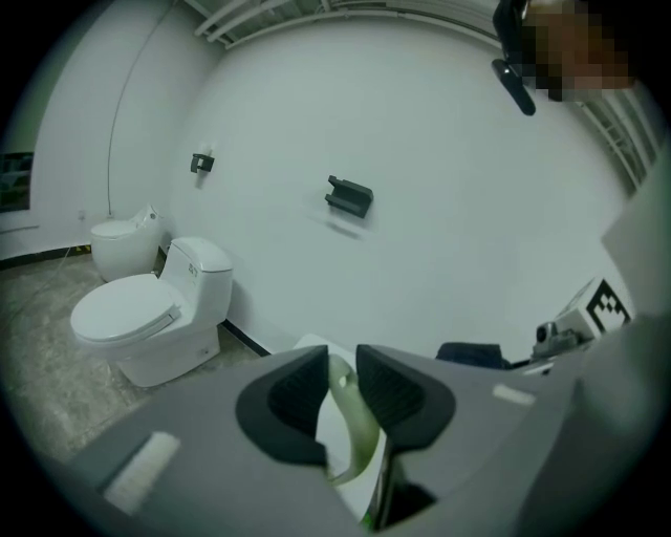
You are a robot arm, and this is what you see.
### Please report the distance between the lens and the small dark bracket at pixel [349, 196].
599 mm

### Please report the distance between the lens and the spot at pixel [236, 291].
903 mm

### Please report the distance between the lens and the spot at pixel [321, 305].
737 mm

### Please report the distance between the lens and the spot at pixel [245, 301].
889 mm

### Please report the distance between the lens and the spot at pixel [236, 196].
799 mm

